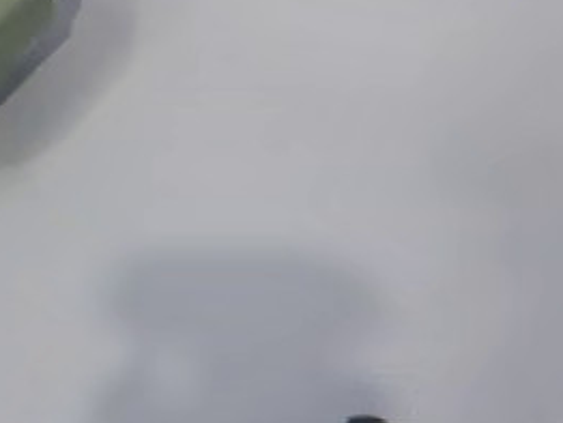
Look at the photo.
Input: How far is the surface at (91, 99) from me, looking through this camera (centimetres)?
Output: 45.0 cm
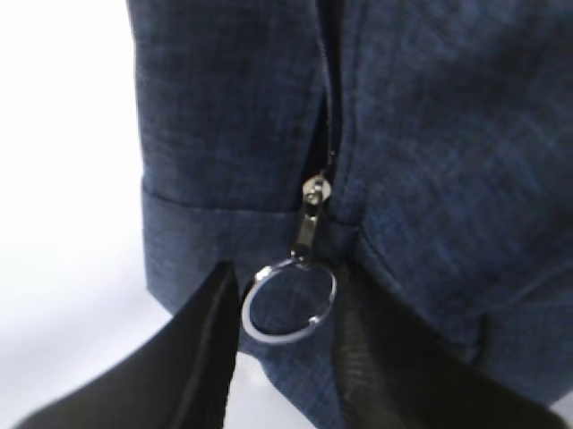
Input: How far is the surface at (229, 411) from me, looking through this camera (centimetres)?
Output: 16.1 cm
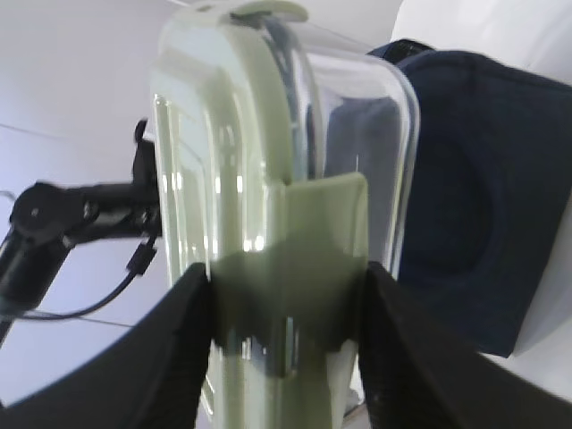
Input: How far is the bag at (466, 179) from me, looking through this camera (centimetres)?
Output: 32.6 cm
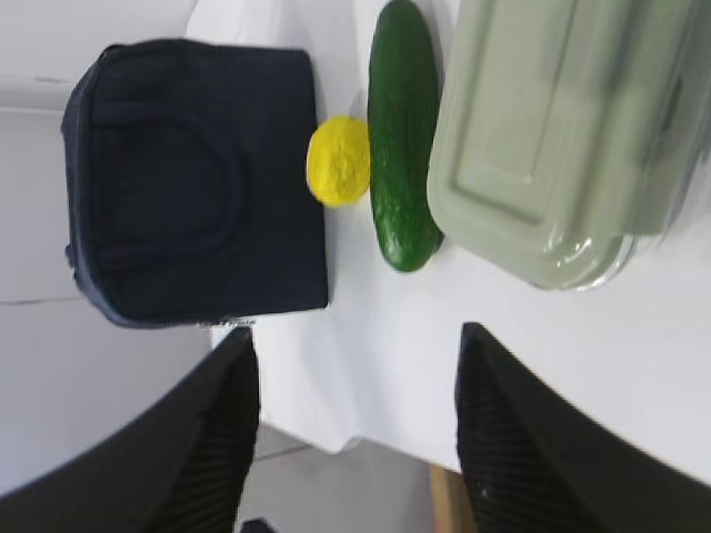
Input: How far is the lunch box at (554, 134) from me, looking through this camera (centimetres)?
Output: 18.8 cm
